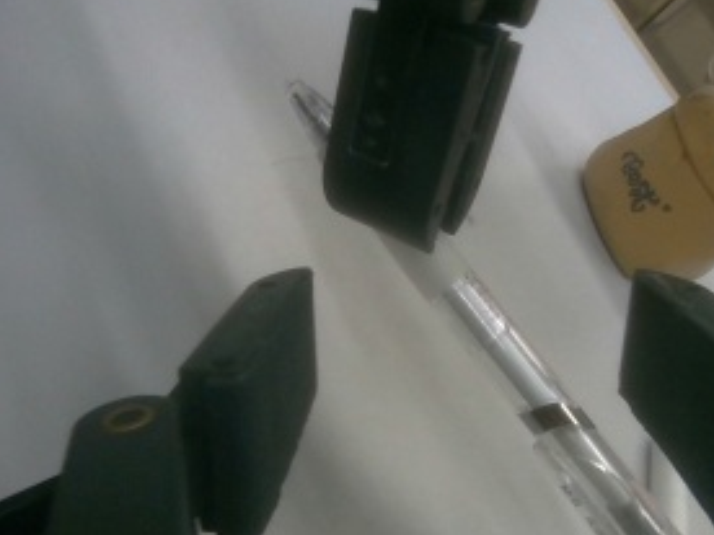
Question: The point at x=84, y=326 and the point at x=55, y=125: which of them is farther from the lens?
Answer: point at x=55, y=125

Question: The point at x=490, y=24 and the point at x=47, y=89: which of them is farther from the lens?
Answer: point at x=47, y=89

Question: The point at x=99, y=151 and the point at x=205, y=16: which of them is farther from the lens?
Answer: point at x=205, y=16

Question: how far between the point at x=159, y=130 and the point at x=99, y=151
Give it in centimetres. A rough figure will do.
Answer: 2

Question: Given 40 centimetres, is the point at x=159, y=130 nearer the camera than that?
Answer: Yes.

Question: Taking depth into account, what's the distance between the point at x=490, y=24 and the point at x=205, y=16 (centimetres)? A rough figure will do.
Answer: 15

